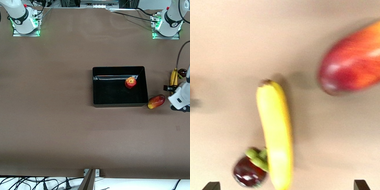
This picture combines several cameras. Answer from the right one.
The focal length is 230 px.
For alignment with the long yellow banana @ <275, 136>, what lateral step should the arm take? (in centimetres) left 3.1
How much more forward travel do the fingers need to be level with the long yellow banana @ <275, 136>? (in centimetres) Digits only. 17.3
